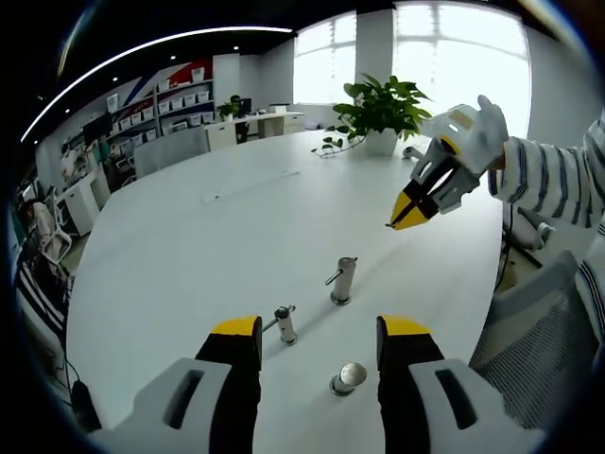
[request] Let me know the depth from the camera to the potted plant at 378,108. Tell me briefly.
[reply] I'd estimate 0.629 meters.
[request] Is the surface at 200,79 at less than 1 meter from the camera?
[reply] No
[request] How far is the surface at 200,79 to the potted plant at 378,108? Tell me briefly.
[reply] ~4.985 meters
